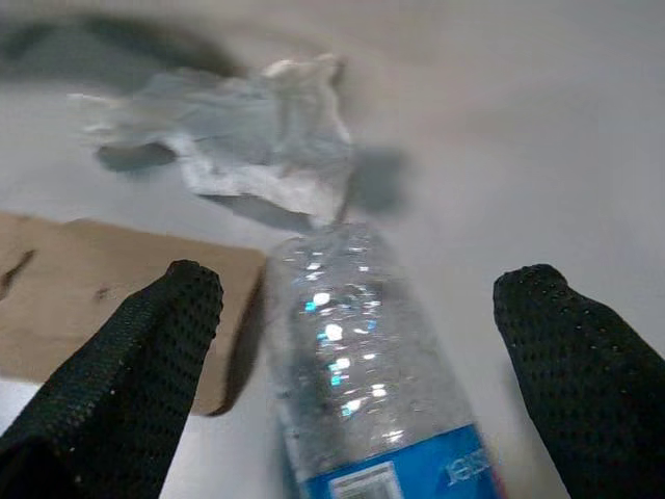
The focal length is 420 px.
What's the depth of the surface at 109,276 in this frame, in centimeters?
Around 15.4 cm.
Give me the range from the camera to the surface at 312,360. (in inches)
5.4 in or so.
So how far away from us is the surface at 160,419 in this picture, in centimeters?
It's 6.9 cm away.
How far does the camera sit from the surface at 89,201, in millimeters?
The surface at 89,201 sits about 173 mm away.
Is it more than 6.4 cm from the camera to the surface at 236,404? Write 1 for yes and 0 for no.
1
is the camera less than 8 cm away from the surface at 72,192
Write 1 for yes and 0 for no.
0
